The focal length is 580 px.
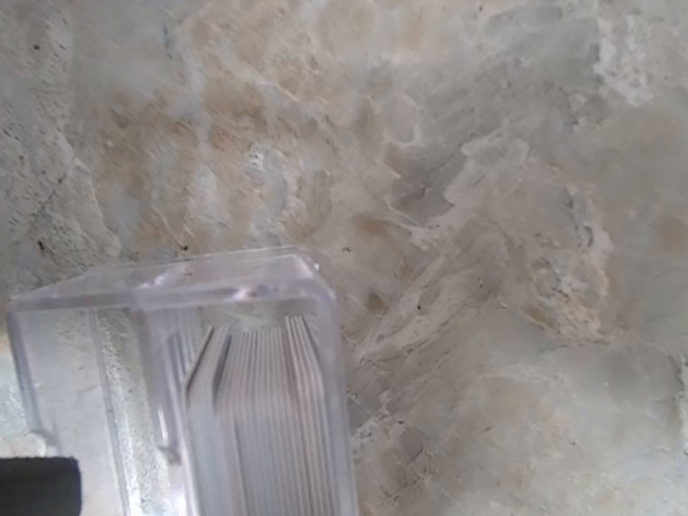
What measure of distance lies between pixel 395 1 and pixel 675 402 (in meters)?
0.114

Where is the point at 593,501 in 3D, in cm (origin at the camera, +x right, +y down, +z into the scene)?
(6.4, 5.8, 13.8)

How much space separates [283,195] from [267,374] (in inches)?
2.95

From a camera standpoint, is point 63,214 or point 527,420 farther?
point 63,214

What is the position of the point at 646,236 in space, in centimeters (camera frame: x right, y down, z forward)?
(7.3, -0.5, 13.0)

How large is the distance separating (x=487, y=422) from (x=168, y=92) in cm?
11.3

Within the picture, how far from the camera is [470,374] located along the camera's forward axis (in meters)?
0.143

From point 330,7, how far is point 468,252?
0.213ft

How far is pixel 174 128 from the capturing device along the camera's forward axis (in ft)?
0.516

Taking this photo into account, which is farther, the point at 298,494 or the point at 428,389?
the point at 428,389

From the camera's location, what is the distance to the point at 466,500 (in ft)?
0.480

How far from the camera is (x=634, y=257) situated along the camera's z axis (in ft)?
0.431

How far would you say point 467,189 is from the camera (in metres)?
0.140

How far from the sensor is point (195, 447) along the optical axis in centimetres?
8.3

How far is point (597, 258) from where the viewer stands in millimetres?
134

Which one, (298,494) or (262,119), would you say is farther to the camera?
(262,119)

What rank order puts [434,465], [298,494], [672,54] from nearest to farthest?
1. [298,494]
2. [672,54]
3. [434,465]

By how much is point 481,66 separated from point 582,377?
0.075 meters

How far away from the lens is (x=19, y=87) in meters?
0.167

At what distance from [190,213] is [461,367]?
0.080 metres

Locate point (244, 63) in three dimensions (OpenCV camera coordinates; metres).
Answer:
(-0.024, -0.045, 0.151)

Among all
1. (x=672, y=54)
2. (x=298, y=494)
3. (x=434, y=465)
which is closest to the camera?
(x=298, y=494)

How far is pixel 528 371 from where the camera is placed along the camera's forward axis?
140 mm
